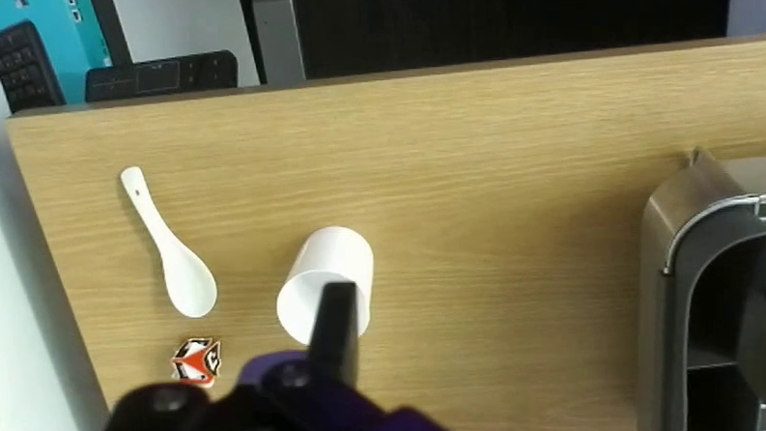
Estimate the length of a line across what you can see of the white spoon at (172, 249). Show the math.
Real span ≈ 14.6 cm
Opposite edges: (131, 166), (205, 314)
Span in pixels = √((205 - 131)² + (314 - 166)²) = 165 px
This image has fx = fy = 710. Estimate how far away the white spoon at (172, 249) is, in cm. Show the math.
Depth = focal length × real span / span in pixels = 710 × 14.6 / 165 = 62.8 cm
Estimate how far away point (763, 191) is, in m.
0.465
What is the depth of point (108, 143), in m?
0.576
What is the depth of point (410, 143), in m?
0.572
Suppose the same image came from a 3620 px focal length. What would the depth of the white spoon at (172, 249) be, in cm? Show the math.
Depth = focal length × real span / span in pixels = 3620 × 14.6 / 165 = 320.3 cm
